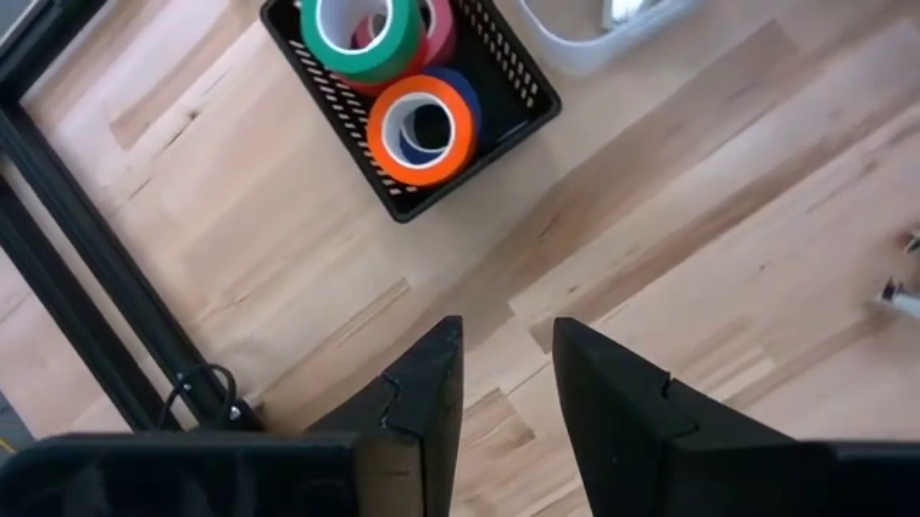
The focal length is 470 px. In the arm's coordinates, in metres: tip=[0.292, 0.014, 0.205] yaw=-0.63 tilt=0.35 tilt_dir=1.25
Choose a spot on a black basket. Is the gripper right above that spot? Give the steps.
Black basket: at (506, 89)
Where the gripper would land: (513, 285)
Error right in the image ≈ -0.004 m
Error up in the image ≈ 0.126 m
Image right, in the arm's axes = (cos(yaw), sin(yaw)) = (cos(-0.63), sin(-0.63)) = (0.808, -0.589)
Image up, in the arm's axes = (-sin(yaw), cos(yaw)) = (0.589, 0.808)
Move = error right × image right + error up × image up = -0.004 × (0.808, -0.589) + 0.126 × (0.589, 0.808) = (0.071, 0.104) m
Target = tip + move = (0.292, 0.014) + (0.071, 0.104) = (0.363, 0.118) m
Distance to move = √(0.071² + 0.104²) = 0.126 m
Lined up (within 0.02 m)? 0.126 ≥ 0.02, so no
